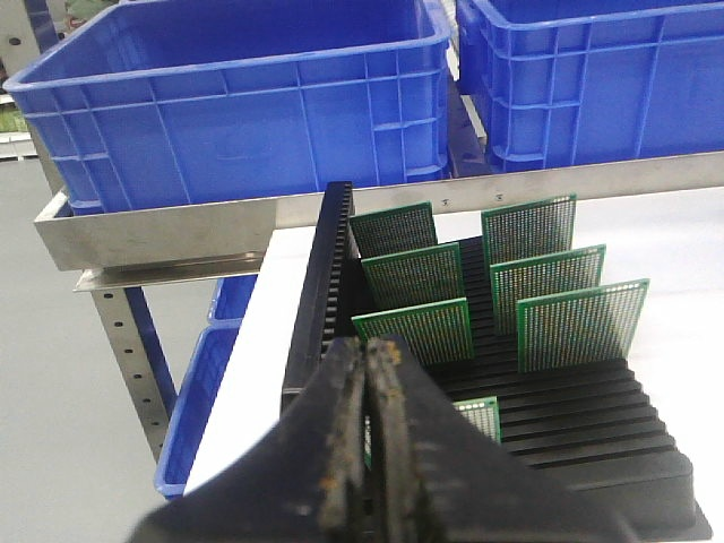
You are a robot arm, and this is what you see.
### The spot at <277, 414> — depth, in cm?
36.2 cm

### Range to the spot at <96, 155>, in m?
0.564 m

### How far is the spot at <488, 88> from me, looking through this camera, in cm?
59.8 cm

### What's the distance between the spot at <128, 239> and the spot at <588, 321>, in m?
0.498 m

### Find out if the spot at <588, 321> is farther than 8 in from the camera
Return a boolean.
True

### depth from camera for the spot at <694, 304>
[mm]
409 mm

